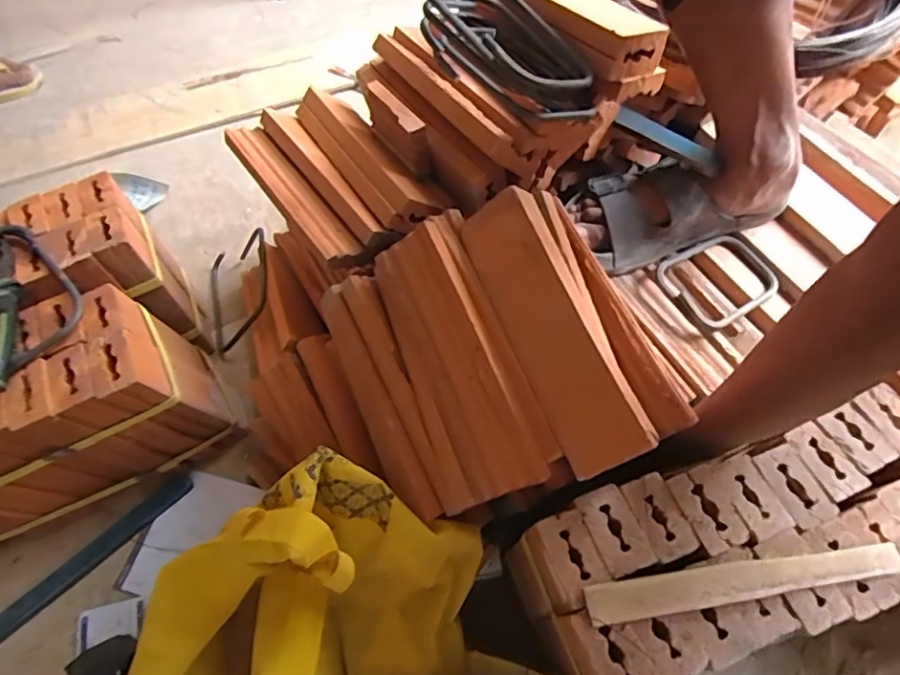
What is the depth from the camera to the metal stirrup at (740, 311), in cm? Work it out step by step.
Opposite edges: (675, 304), (756, 252)
True size parallel to the image plane ≈ 10.1 cm
Apparent size = √((756 − 675)² + (304 − 252)²) = 96 px
Focal length ≈ 540 px
Depth = focal length × true size / apparent size = 540 × 10.1 / 96 = 56.8 cm
